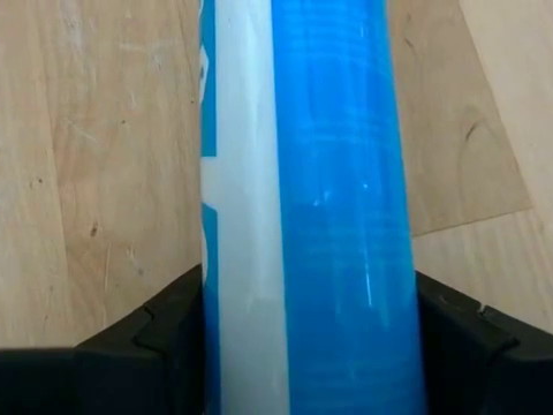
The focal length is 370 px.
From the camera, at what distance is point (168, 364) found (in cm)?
6.1

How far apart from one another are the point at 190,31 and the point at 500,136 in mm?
104

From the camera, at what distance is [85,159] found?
4.29 inches

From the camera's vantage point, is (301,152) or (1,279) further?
(1,279)

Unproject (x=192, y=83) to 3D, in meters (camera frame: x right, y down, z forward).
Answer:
(-0.026, -0.039, 0.116)

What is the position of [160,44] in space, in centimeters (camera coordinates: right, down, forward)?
(-3.7, -5.2, 11.7)

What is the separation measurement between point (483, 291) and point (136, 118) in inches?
4.54

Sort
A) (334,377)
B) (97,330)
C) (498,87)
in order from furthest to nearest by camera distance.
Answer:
(498,87)
(97,330)
(334,377)

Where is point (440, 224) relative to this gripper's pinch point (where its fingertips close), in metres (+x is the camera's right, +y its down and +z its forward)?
(0.042, -0.015, 0.003)

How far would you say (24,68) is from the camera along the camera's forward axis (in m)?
0.113

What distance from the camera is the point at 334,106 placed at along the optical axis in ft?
0.248

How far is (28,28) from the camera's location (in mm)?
116

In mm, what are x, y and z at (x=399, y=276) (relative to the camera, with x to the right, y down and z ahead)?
(24, 14, 74)

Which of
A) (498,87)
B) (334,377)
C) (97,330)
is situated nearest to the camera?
(334,377)

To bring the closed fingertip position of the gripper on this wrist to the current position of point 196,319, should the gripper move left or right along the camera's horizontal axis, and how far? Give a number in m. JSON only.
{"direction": "left", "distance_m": 0.023}

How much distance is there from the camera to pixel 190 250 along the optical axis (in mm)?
106

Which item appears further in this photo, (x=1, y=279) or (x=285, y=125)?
(x=1, y=279)

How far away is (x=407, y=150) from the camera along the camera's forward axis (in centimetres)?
11.6

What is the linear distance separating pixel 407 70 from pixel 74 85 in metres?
0.106

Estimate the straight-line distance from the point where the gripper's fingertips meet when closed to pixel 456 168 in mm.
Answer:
58

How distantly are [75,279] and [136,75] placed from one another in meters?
0.064

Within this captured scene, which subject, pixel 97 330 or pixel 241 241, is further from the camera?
pixel 97 330

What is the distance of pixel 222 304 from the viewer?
0.072 m

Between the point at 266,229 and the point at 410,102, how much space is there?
0.075 m

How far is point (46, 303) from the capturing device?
0.101 metres

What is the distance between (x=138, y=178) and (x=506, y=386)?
0.099 metres
